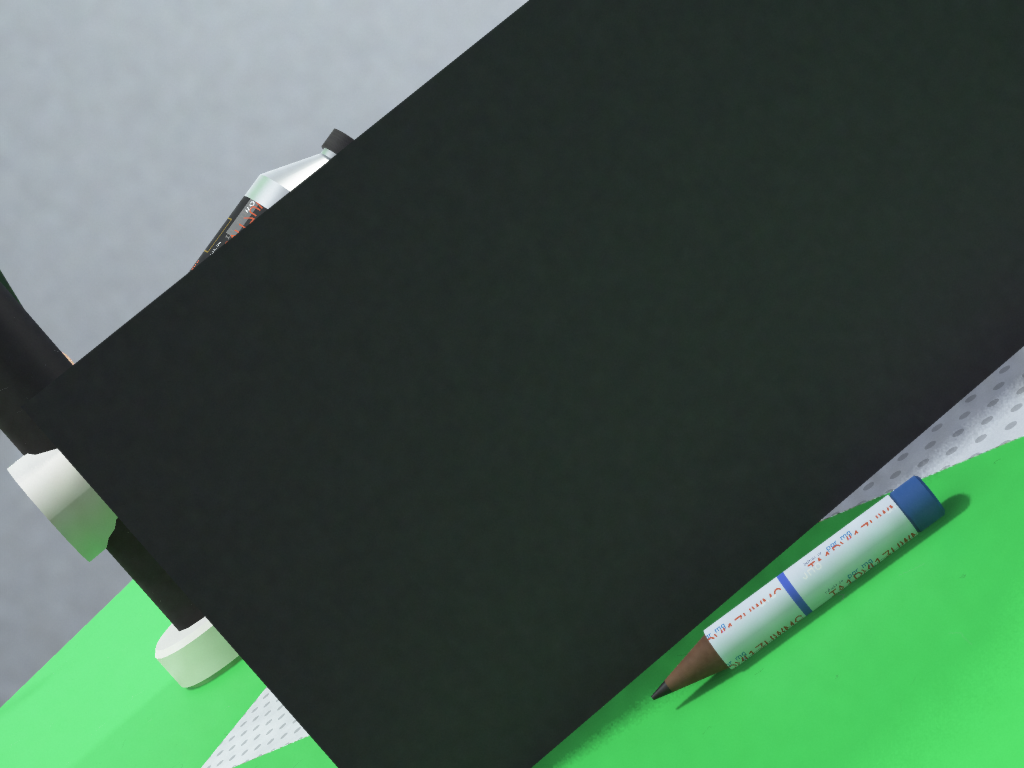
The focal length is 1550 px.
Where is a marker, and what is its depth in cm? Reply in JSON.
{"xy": [808, 583], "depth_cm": 52.3}
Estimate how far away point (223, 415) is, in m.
0.547
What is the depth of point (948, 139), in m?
0.587
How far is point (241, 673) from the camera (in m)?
1.010
